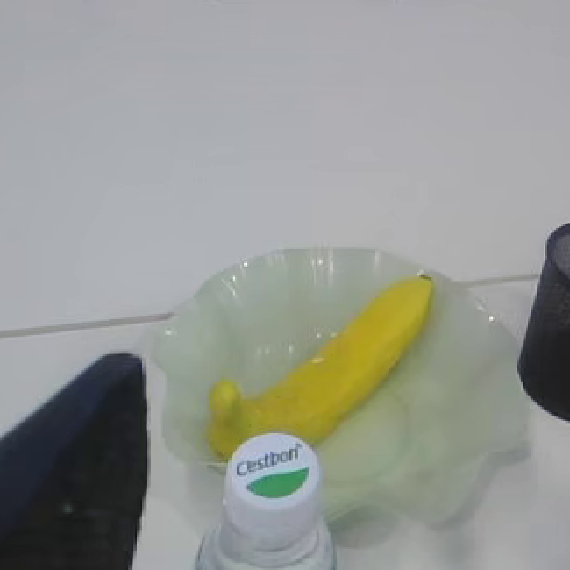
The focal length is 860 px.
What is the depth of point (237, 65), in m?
0.94
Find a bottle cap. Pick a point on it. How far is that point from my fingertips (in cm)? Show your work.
Where the fingertips would meet: pixel (379, 412), depth ~ 12.0 cm
Bottle cap: pixel (270, 467), depth ~ 29.3 cm
Forward = object depth - fingertip depth = 29.3 - 12.0 = 17.3 cm
Right of the fingertips ~ -3.3 cm
Down from the fingertips ~ 6.4 cm
Straight-line distance = sqrt(forward**2 + right**2 + down**2) = sqrt(17.3**2 + (-3.3)**2 + 6.4**2) = 18.7 cm
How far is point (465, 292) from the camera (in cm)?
56.9
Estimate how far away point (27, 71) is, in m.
0.88
